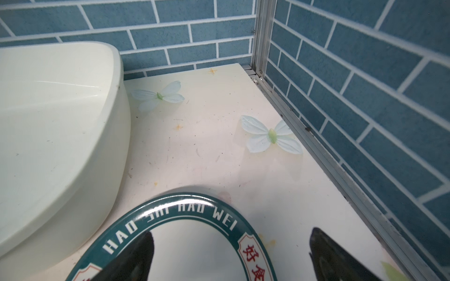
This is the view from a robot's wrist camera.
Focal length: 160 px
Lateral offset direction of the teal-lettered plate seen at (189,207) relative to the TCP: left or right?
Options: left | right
left

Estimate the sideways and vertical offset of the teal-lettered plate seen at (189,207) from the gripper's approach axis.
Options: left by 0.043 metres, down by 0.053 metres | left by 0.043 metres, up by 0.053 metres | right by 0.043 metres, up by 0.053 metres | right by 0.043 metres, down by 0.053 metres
left by 0.043 metres, down by 0.053 metres

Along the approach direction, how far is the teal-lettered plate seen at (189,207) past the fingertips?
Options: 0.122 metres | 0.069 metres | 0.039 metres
0.069 metres

